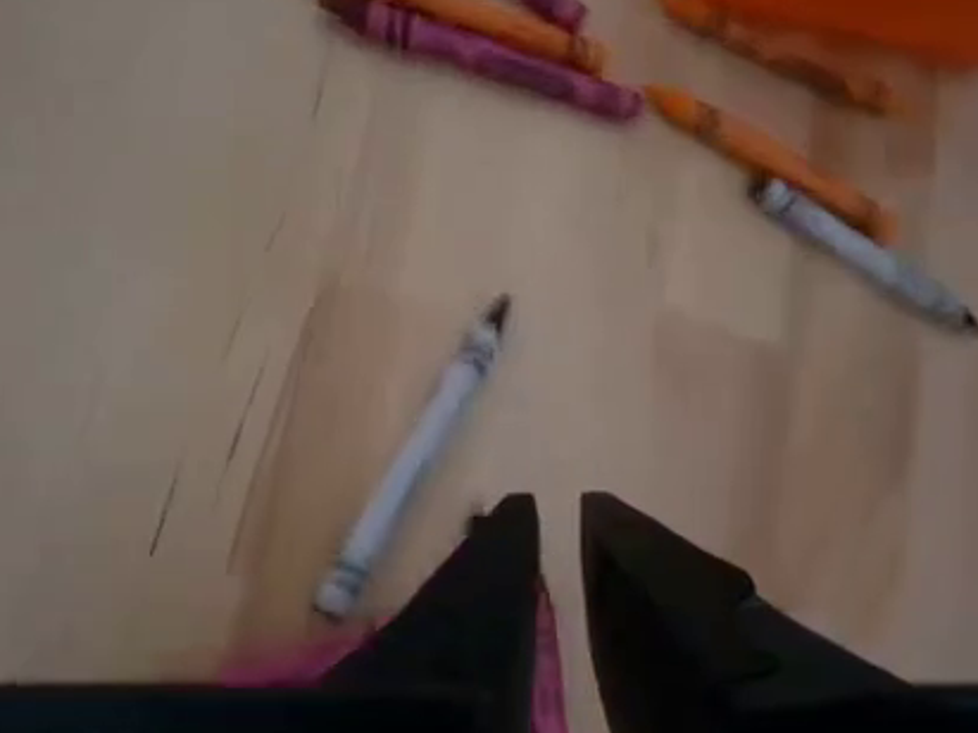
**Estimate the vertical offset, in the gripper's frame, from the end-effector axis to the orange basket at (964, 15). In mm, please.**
up: 87 mm

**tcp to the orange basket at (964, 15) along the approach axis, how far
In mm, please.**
167 mm

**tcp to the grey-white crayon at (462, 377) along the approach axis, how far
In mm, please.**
93 mm

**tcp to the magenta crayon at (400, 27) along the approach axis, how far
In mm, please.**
129 mm

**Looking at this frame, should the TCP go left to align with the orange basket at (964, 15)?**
no

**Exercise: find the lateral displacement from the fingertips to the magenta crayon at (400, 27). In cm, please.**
left: 3.6 cm

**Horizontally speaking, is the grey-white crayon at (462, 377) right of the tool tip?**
no

